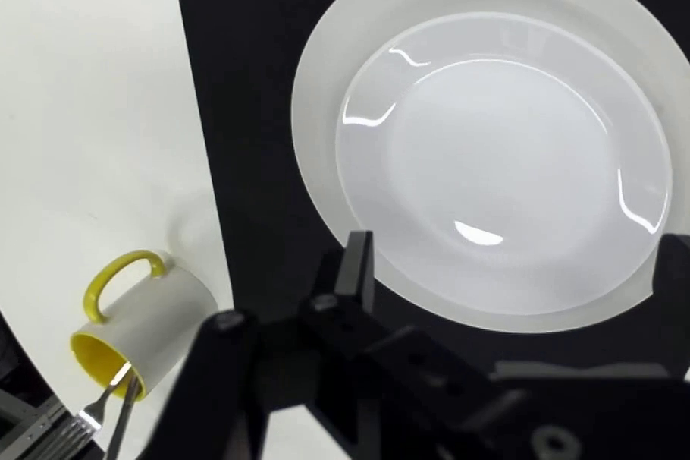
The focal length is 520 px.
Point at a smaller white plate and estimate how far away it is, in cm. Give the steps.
Position in the image: (504, 161)
Opposite edges: (341, 115), (667, 213)
Size in pixels = sqrt((667 - 341)^2 + (213 - 115)^2) = 340 px
True size ≈ 19.0 cm
Distance = focal length * true size / size in pixels = 520 * 19.0 / 340 = 29.1 cm
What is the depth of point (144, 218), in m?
0.489
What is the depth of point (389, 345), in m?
0.096
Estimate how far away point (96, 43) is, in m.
0.399
